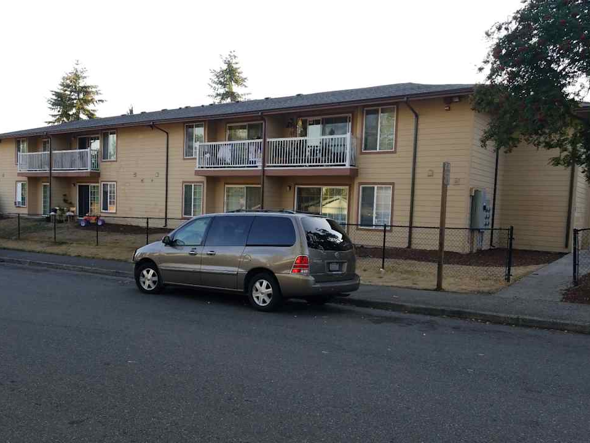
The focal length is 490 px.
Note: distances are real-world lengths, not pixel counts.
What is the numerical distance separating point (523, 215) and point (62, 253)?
16.5 m

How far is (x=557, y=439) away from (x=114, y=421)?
331 cm

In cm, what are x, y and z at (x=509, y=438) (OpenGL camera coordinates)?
(157, -159, -361)

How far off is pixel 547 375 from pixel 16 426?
4957 millimetres

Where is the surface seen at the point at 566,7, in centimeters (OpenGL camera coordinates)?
(480, 379, -872)

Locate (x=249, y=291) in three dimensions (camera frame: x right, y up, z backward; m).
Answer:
(-0.78, -1.20, -8.40)

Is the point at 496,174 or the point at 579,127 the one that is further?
the point at 496,174

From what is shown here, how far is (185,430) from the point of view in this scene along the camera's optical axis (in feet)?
11.8

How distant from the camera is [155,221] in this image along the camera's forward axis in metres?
24.0

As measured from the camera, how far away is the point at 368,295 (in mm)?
9492

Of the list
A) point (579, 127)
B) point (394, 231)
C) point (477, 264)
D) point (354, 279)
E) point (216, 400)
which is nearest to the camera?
point (216, 400)

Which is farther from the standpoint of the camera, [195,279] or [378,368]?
[195,279]

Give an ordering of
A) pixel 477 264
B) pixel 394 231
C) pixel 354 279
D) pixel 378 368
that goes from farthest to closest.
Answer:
pixel 394 231
pixel 477 264
pixel 354 279
pixel 378 368

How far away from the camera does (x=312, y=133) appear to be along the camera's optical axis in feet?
64.1

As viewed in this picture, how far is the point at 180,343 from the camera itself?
6.04 m

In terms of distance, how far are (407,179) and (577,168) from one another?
6.09 m

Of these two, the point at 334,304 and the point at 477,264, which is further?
the point at 477,264

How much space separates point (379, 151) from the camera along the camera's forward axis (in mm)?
17797

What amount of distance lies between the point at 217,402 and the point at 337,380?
1245 millimetres

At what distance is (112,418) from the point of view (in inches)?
149

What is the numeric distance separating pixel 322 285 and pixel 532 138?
646 centimetres

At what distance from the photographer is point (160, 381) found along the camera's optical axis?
15.2 ft

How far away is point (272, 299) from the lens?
8114mm
